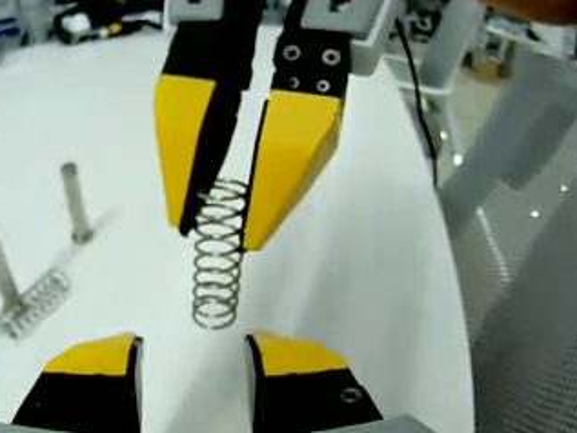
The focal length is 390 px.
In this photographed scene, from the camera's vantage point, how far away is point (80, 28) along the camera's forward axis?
37.93 inches

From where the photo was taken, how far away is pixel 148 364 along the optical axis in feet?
0.566

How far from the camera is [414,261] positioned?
0.870 feet

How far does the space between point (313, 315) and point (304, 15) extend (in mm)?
160

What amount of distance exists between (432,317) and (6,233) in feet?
0.975

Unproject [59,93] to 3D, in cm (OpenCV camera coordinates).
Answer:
(-37.6, -20.0, 53.4)

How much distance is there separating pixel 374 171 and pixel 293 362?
30.5 cm

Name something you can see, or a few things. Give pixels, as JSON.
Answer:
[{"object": "spring", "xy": [217, 257]}]

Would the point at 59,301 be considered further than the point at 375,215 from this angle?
No

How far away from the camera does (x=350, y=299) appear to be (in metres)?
0.231

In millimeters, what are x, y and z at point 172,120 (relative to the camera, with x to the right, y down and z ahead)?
(-34, -28, 108)

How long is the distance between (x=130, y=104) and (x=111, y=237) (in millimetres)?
322

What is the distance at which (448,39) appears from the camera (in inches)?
44.90

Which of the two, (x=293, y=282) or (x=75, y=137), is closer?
(x=293, y=282)

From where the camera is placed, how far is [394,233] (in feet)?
0.956

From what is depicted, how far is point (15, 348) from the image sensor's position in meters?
0.157

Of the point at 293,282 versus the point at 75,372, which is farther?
the point at 293,282

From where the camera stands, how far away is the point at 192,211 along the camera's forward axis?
11.3 centimetres
